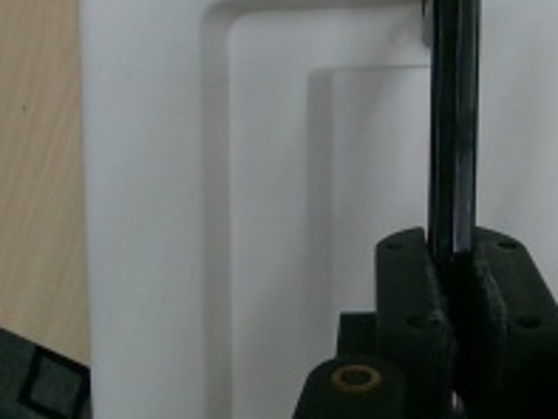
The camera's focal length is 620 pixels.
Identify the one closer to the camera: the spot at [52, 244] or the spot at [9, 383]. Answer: the spot at [52, 244]
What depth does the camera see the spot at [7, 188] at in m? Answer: 0.386 metres
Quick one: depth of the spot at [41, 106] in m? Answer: 0.374 metres
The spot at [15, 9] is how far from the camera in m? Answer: 0.376 metres
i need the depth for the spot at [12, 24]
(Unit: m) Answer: 0.377 metres
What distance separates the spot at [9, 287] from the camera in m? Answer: 0.391 metres
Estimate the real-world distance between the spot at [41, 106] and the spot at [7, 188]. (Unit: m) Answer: 0.053 metres
